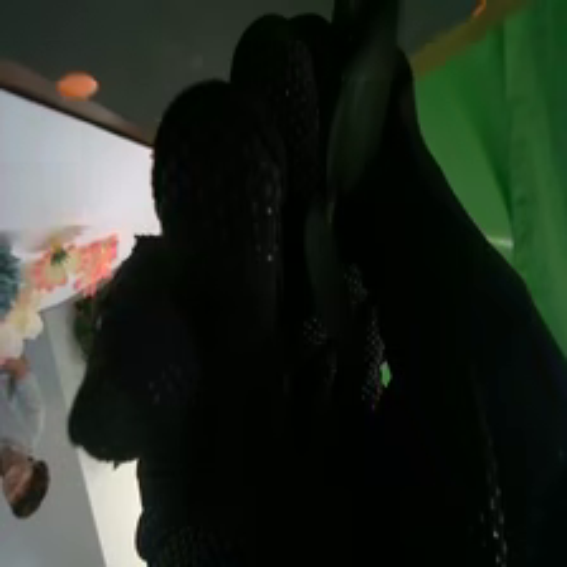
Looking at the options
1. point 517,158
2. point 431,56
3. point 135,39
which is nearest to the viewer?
point 135,39

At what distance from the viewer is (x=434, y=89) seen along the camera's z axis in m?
1.143

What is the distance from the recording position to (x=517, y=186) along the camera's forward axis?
3.647 feet

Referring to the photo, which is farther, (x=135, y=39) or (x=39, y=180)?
(x=39, y=180)

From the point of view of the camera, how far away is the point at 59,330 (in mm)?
2748

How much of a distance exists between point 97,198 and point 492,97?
137.0cm

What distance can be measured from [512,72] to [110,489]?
3.593 meters

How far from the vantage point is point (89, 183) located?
181 mm

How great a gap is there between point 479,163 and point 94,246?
4.336ft

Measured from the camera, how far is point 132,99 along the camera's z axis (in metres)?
0.139

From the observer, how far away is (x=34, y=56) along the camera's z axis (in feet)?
0.317

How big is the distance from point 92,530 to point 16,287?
10.793 ft

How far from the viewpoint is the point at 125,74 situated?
0.405ft

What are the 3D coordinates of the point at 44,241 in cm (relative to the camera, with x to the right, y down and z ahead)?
(-18.1, -1.7, 21.2)

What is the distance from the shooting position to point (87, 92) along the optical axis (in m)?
0.121

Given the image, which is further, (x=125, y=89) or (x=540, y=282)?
(x=540, y=282)

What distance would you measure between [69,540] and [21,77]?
355.6 centimetres

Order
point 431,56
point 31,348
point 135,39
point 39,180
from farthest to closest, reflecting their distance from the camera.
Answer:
point 31,348, point 431,56, point 39,180, point 135,39

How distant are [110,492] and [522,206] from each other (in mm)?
3506

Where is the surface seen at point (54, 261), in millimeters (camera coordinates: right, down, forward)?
(-186, -9, 227)

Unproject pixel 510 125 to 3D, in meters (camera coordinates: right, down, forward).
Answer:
(0.871, -0.342, 1.103)

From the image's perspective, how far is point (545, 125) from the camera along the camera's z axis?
1.067 meters

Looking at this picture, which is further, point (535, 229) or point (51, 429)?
point (51, 429)
